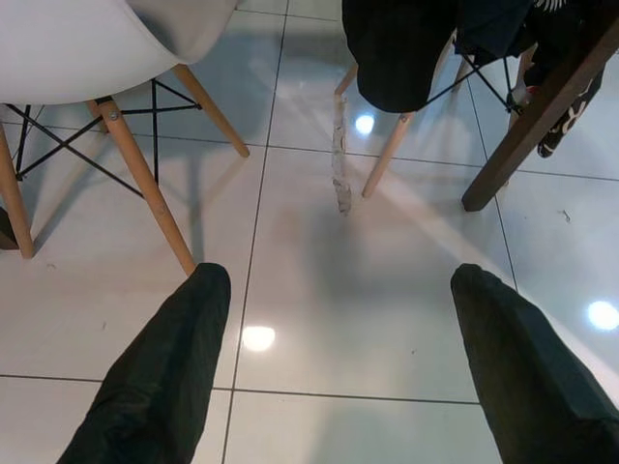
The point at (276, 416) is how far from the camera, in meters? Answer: ~0.644 meters.
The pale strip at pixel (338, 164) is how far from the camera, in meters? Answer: ~0.916 meters.
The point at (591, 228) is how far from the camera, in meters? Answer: ~0.895 meters.
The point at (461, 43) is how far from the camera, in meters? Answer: ~0.441 meters.
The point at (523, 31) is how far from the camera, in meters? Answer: ~0.514 meters.
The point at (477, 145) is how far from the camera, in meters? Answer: ~0.985 meters.
